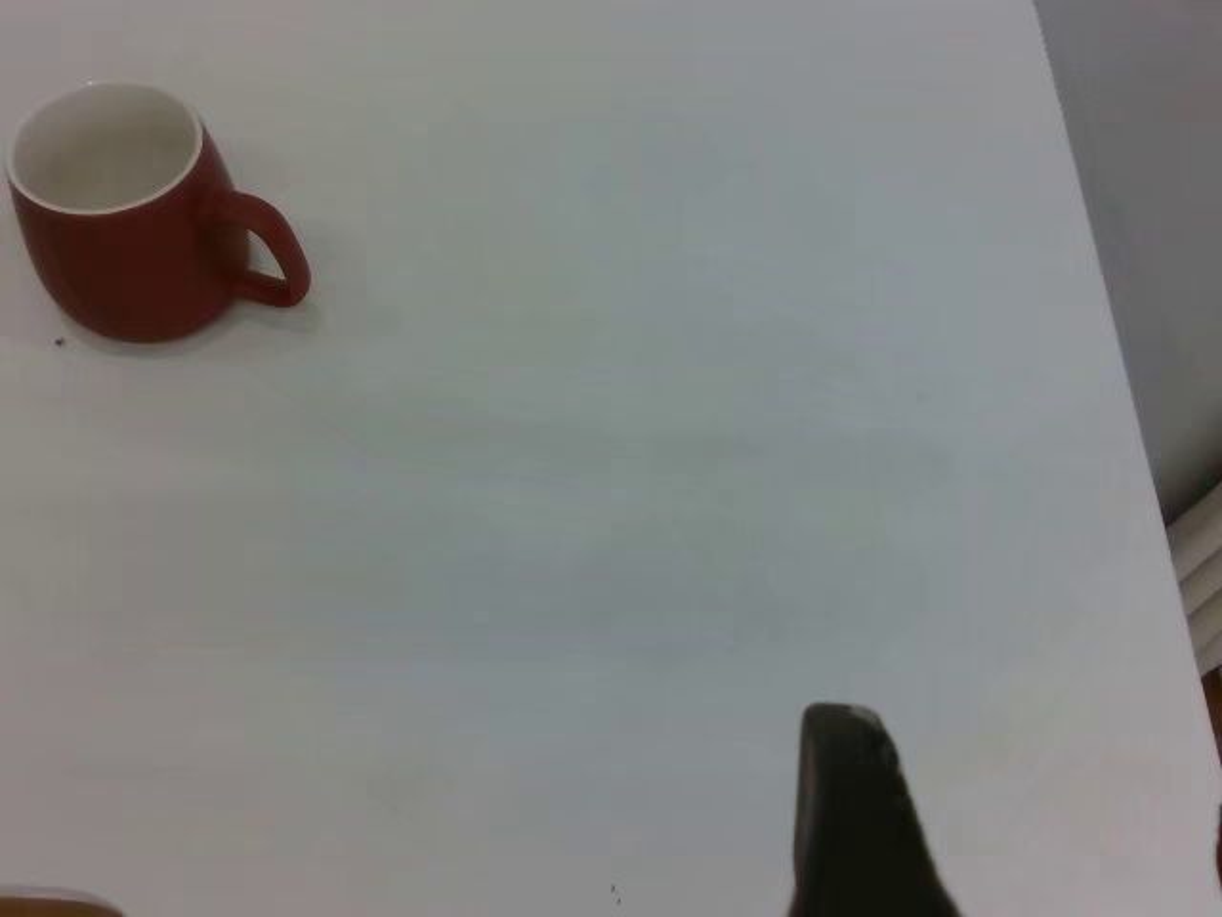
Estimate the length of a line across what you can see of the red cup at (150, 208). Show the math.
Real span ≈ 11.1 cm
Edge pixels: (110, 85), (192, 333)
Span in pixels = √((192 - 110)² + (333 - 85)²) = 261 px
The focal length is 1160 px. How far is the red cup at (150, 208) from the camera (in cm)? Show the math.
Distance from the camera = focal length · real span / span in pixels = 1160 · 11.1 / 261 = 49.3 cm
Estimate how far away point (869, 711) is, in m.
0.482
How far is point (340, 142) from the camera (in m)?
0.619
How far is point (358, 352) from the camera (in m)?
0.553
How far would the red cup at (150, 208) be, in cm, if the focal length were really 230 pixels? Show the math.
Distance from the camera = focal length · real span / span in pixels = 230 · 11.1 / 261 = 9.8 cm
